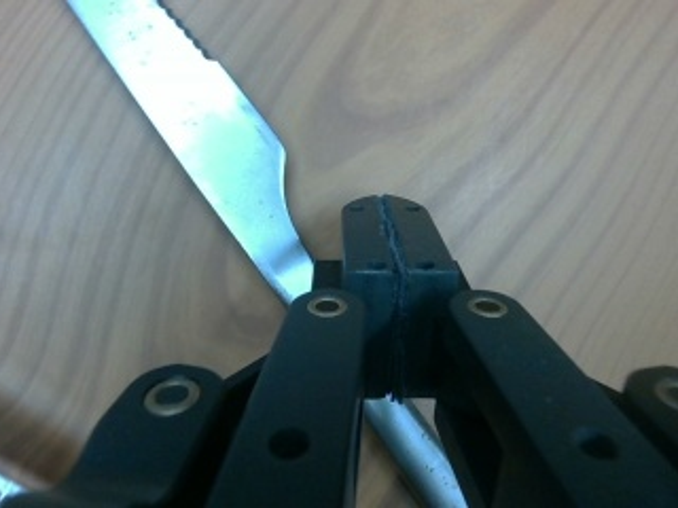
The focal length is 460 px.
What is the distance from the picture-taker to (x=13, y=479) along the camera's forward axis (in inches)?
3.58

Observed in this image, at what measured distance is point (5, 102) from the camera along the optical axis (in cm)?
10.4

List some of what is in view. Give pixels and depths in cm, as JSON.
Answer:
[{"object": "knife", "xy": [206, 128], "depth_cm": 10.9}]

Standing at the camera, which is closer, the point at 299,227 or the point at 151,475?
the point at 151,475

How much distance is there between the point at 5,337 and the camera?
102 millimetres

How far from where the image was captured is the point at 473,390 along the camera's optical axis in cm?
6.3

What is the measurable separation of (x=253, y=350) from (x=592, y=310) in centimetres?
8.8

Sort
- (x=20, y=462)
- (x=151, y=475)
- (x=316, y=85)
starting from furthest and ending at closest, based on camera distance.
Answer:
(x=316, y=85)
(x=20, y=462)
(x=151, y=475)

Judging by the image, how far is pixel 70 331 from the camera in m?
0.10

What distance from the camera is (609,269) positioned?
120 mm

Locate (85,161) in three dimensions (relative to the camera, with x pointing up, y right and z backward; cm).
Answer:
(2.1, -5.8, -10.6)

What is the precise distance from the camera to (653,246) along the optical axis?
0.400ft

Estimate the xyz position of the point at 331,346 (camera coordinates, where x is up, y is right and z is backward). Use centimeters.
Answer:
(-1.3, -0.1, -6.6)

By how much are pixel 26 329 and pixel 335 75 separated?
9.2cm

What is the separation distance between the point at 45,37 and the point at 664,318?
170 mm

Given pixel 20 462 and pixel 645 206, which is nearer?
pixel 20 462

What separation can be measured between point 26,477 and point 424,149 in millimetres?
112

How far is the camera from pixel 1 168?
4.07 inches
